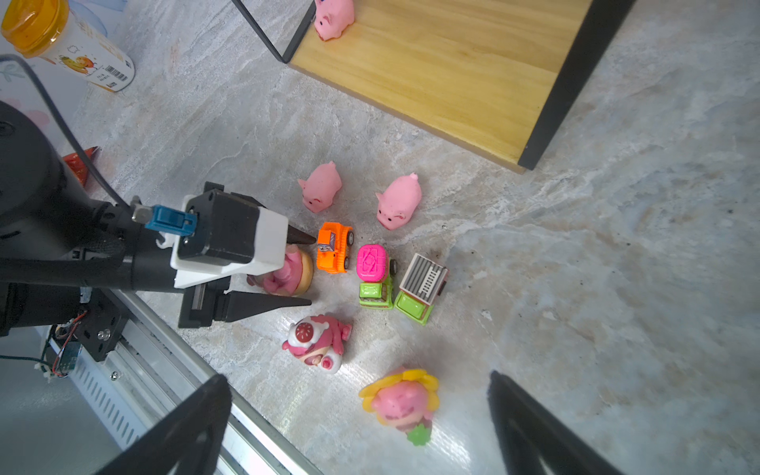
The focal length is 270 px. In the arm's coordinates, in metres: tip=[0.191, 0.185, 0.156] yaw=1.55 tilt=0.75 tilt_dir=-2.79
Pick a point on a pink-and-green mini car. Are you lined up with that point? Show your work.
Pink-and-green mini car: pixel (376, 266)
Spot straight below the gripper: (413, 337)
Offset right in the image ≈ -0.022 m
Offset up in the image ≈ 0.055 m
Image right, in the arm's axes = (cos(yaw), sin(yaw)) = (cos(1.55), sin(1.55)) = (0.021, 1.000)
Image up, in the arm's axes = (-sin(yaw), cos(yaw)) = (-1.000, 0.021)
Move = offset right × image right + offset up × image up = -0.022 × (0.021, 1.000) + 0.055 × (-1.000, 0.021) = (-0.055, -0.021) m
New position = tip + move = (0.191, 0.185) + (-0.055, -0.021) = (0.136, 0.164) m
Length of the move = √((-0.055)² + (-0.021)²) = 0.059 m
Lined up (within 0.02 m)? 0.059 ≥ 0.02, so no
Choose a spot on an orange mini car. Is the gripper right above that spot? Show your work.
Orange mini car: pixel (336, 234)
Spot straight below the gripper: (413, 337)
Offset right in the image ≈ -0.062 m
Offset up in the image ≈ 0.085 m
Image right, in the arm's axes = (cos(yaw), sin(yaw)) = (cos(1.55), sin(1.55)) = (0.021, 1.000)
Image up, in the arm's axes = (-sin(yaw), cos(yaw)) = (-1.000, 0.021)
Move = offset right × image right + offset up × image up = -0.062 × (0.021, 1.000) + 0.085 × (-1.000, 0.021) = (-0.086, -0.060) m
New position = tip + move = (0.191, 0.185) + (-0.086, -0.060) = (0.105, 0.125) m
Length of the move = √((-0.086)² + (-0.060)²) = 0.105 m
Lined up (within 0.02 m)? 0.105 ≥ 0.02, so no
